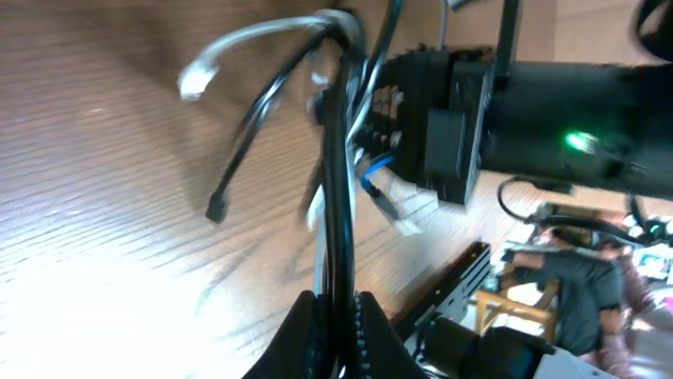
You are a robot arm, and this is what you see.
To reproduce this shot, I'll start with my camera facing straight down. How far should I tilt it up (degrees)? 44
